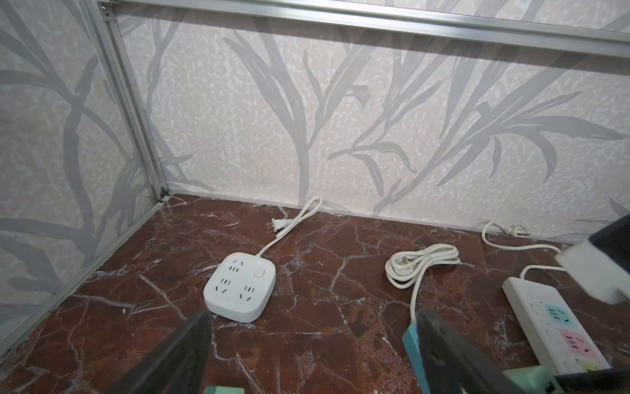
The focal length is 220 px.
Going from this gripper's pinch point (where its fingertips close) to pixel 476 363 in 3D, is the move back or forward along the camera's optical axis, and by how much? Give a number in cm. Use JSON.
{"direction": "back", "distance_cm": 3.0}

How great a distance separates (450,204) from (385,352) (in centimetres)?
40.3

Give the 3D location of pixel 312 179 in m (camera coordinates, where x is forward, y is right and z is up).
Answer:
(0.575, -0.005, 0.041)

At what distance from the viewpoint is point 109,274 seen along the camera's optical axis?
0.39 meters

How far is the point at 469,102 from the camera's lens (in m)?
0.45

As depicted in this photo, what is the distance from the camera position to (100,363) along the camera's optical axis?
288 millimetres

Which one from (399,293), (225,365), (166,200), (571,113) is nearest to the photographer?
(225,365)

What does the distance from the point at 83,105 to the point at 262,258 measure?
0.43 meters

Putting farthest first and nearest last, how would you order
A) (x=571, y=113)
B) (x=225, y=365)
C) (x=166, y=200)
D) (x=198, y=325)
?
(x=166, y=200) → (x=571, y=113) → (x=225, y=365) → (x=198, y=325)

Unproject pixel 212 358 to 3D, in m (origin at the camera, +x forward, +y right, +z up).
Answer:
(0.302, -0.139, -0.208)

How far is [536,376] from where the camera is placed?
16.4cm

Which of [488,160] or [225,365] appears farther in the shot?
[488,160]

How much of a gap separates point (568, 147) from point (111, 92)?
98.6cm

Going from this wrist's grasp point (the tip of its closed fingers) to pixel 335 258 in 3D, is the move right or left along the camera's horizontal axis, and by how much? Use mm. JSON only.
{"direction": "right", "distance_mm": 44}

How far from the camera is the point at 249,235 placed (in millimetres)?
487

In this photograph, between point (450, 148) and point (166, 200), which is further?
point (166, 200)

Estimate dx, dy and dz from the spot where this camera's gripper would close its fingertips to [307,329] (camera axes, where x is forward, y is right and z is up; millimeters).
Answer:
(249, -9, -143)

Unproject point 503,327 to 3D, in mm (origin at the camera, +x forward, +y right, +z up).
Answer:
(369, 317, -206)

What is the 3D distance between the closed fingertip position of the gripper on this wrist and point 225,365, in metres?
0.28

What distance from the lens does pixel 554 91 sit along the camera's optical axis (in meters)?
0.43

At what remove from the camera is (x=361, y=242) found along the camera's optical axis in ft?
1.63

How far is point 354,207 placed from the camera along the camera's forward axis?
60.5 cm

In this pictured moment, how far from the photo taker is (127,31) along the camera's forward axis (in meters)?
0.44

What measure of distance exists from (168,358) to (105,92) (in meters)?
0.60

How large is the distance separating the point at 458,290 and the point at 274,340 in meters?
0.35

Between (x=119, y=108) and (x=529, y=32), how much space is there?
0.79 metres
